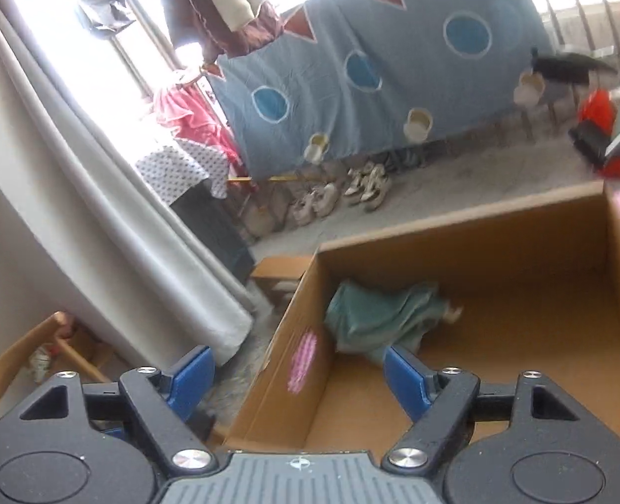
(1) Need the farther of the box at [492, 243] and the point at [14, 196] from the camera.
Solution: the point at [14, 196]
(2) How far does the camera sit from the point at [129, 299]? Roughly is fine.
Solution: about 1.14 meters
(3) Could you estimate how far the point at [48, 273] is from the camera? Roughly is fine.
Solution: about 1.02 meters
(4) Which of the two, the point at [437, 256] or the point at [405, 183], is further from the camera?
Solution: the point at [405, 183]
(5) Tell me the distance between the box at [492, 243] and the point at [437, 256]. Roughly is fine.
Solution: about 0.07 meters
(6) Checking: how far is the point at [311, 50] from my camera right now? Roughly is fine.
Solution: about 1.55 meters
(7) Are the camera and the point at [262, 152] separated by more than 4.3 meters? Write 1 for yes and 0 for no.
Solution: 0
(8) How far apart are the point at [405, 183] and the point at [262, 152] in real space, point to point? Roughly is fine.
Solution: about 0.82 meters
